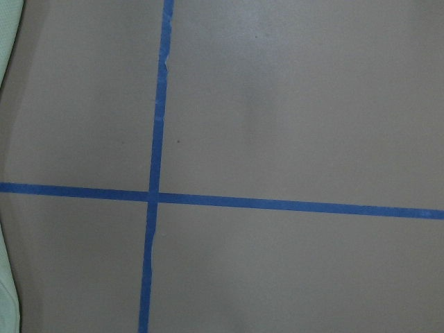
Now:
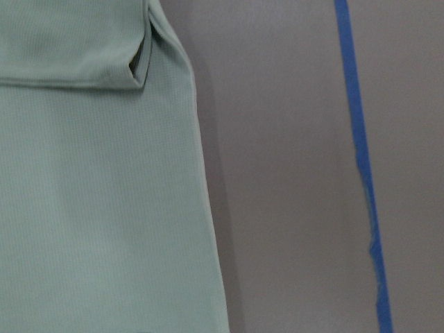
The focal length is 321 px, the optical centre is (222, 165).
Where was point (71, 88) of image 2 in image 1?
out of view
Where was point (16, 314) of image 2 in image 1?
out of view
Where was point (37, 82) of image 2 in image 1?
out of view
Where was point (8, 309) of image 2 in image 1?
out of view
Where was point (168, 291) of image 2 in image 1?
out of view
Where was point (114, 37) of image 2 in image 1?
out of view
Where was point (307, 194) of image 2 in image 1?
out of view
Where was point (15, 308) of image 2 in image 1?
out of view
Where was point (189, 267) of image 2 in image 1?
out of view
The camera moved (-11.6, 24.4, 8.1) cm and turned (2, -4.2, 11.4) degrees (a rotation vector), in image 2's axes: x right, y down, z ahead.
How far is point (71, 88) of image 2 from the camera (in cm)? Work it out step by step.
Match in image 1: out of view, so can't triangulate
Depth: about 24.4 cm
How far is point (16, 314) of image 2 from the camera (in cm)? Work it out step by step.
Match in image 1: out of view, so can't triangulate
Depth: about 24.0 cm
